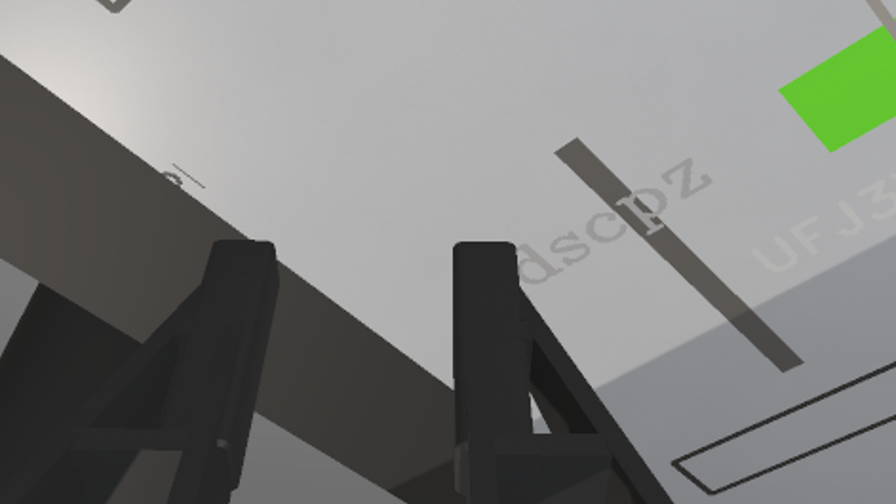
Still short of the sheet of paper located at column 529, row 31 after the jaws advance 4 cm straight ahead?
Yes

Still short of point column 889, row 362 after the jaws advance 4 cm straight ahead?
Yes

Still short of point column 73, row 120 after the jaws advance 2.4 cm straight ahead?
Yes

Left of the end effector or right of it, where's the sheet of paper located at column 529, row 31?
Right

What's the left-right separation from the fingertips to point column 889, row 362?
11.2 cm right

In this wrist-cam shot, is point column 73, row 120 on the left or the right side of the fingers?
Left

